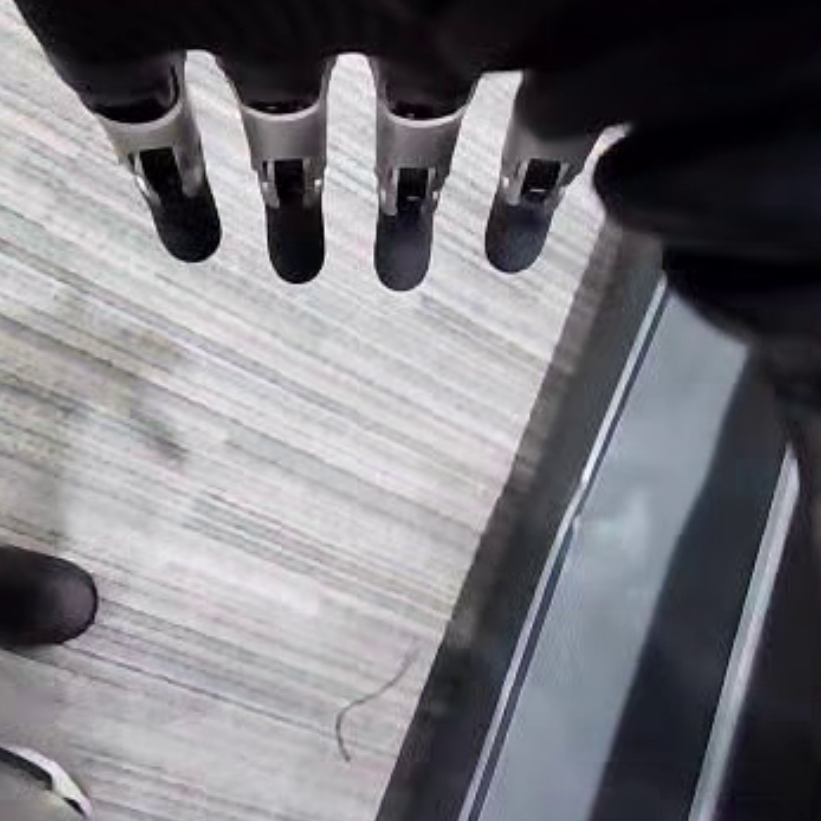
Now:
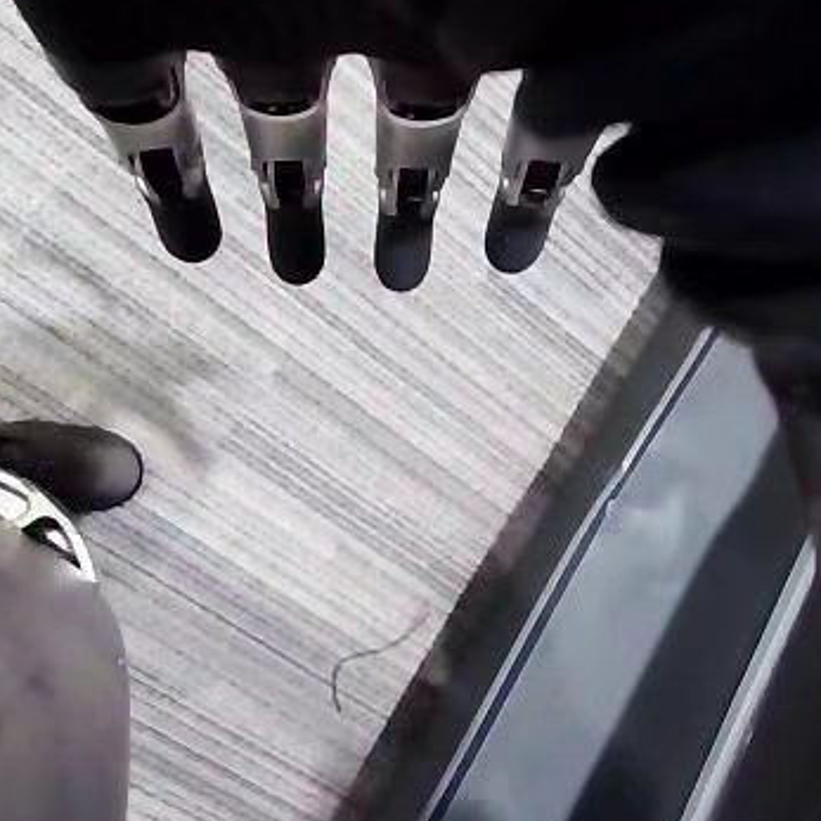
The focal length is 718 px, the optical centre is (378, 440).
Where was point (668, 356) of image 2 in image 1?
[612, 352]
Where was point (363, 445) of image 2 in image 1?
[326, 496]
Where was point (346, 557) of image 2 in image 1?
[329, 609]
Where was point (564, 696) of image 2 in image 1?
[562, 716]
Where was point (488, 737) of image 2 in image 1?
[496, 772]
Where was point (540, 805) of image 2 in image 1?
out of view
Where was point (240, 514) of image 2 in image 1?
[215, 590]
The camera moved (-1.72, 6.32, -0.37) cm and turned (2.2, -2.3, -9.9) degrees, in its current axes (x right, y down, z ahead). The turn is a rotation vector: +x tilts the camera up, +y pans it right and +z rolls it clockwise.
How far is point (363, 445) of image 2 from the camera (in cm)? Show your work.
In image 1: (326, 496)
Lens distortion: small
Without the rotation = (326, 496) rotated by (-2.2, 2.3, 9.9) degrees = (343, 516)
Shift in y = 516 - 445 = 71 px
Pixels from centre = 516 - 440 = 76 px
Depth = (focal length × move down - pixels from centre × move ahead) / shift = (718 × 6.32 - 76 × (-0.37)) / 71 = (4537.76 - (-28.12)) / 71 = 4565.88 / 71 = 64.3 cm
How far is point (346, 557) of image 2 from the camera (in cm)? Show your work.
In image 1: (329, 609)
Lens distortion: small
Without the rotation = (329, 609) rotated by (-2.2, 2.3, 9.9) degrees = (327, 629)
Shift in y = 629 - 557 = 72 px
Pixels from centre = 629 - 440 = 189 px
Depth = (focal length × move down - pixels from centre × move ahead) / shift = (718 × 6.32 - 189 × (-0.37)) / 72 = (4537.76 - (-69.93)) / 72 = 4607.69 / 72 = 64.0 cm
